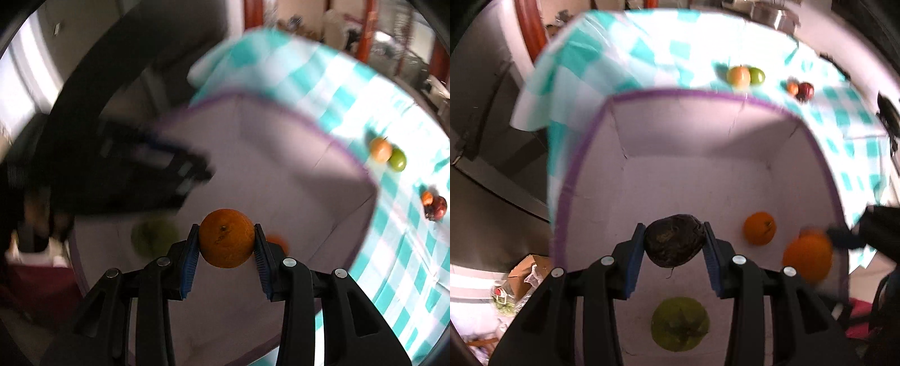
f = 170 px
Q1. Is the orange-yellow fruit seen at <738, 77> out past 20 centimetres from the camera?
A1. yes

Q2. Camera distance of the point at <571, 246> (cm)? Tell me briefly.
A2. Maybe 10.4 centimetres.

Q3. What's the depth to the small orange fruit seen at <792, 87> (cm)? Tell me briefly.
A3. Estimated at 39.0 centimetres.

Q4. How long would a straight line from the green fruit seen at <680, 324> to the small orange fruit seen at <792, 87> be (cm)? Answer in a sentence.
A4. It's about 63.0 centimetres.

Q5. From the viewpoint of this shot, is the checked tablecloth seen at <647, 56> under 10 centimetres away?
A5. no

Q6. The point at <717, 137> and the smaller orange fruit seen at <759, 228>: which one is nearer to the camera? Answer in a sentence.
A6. The nearer one is the smaller orange fruit seen at <759, 228>.

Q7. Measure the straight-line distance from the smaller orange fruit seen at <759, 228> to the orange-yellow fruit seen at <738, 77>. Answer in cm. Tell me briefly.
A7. Close to 34.5 centimetres.

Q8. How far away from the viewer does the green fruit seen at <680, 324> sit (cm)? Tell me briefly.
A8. Roughly 12.2 centimetres from the viewpoint.

